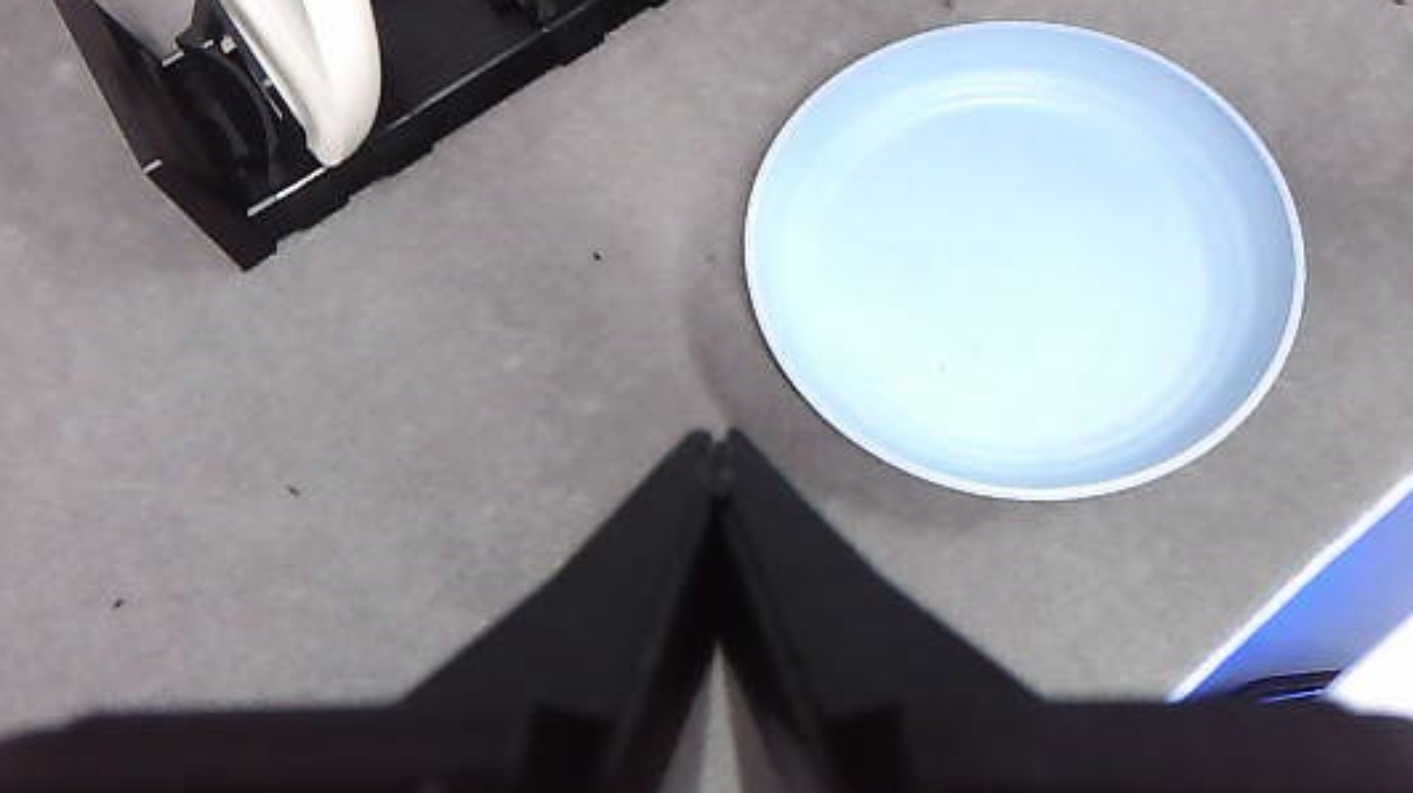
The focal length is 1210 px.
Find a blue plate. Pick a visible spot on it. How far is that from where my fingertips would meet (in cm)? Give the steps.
Where the fingertips would meet: pixel (724, 515), depth: about 12.3 cm
Blue plate: pixel (1028, 243), depth: about 46.6 cm
Forward = object depth - fingertip depth = 46.6 - 12.3 = 34.3 cm
Right of the fingertips: about 12.0 cm
Down from the fingertips: about -2.3 cm
Distance = sqrt(forward^2 + right^2 + down^2) = sqrt(34.3^2 + 12.0^2 + (-2.3)^2) = 36.4 cm
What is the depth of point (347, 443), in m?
0.469
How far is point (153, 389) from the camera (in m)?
0.494
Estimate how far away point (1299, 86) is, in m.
0.486
